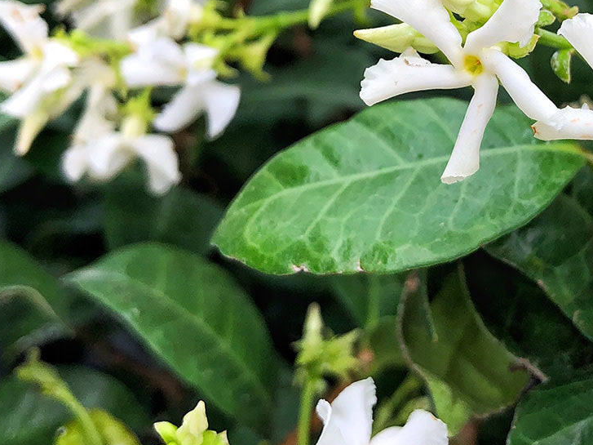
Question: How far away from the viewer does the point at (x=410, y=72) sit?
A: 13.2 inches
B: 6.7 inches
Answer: B

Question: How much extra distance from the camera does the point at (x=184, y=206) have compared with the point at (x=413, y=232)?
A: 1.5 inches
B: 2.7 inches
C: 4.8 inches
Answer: C

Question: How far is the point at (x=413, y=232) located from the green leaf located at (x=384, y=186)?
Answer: 0.5 inches.

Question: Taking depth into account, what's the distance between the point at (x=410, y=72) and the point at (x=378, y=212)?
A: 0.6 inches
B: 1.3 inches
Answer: B

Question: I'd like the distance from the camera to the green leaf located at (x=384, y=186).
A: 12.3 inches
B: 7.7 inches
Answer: B

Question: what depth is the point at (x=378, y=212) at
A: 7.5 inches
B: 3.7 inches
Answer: A

